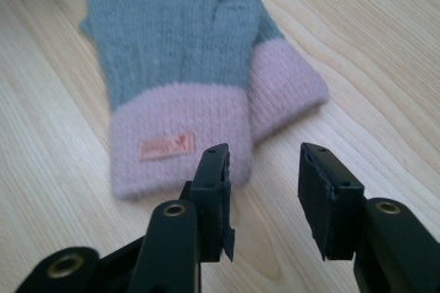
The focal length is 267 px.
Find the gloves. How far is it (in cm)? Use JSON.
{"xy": [178, 74], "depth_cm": 15.3}
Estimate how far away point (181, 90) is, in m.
0.149
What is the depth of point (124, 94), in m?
0.157
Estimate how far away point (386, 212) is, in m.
0.066
